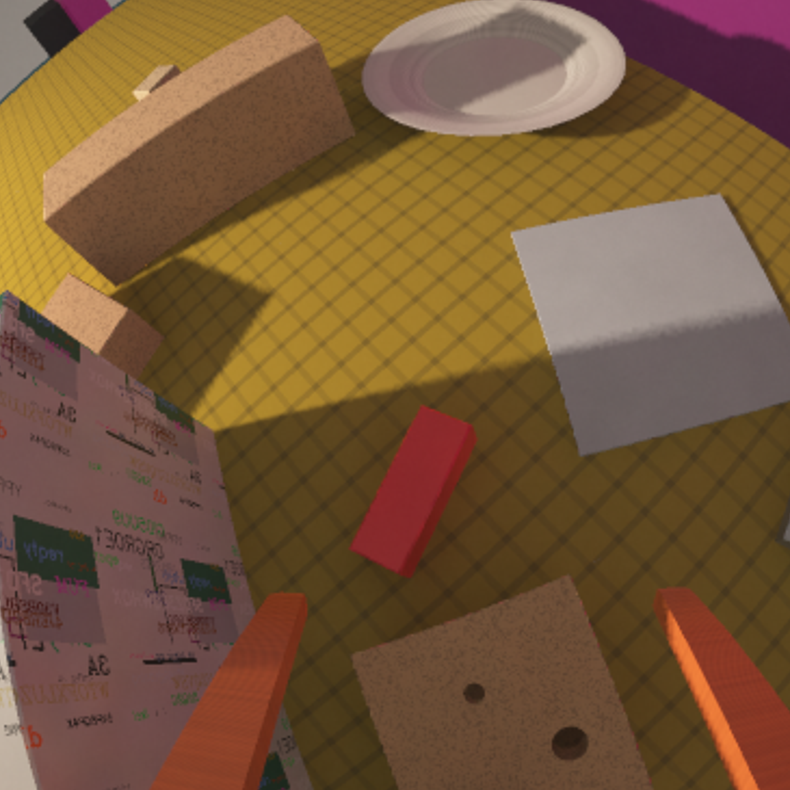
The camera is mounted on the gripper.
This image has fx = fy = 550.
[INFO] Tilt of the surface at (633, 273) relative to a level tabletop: 0 degrees
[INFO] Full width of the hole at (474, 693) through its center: 6mm
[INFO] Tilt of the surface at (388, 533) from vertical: 90 degrees
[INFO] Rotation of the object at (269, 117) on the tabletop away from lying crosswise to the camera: 28 degrees
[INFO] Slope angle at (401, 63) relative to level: 23 degrees
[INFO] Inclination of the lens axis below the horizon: 63 degrees
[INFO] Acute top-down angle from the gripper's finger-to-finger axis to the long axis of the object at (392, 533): 64 degrees
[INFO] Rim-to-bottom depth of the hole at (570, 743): 16mm
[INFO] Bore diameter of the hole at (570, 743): 11mm
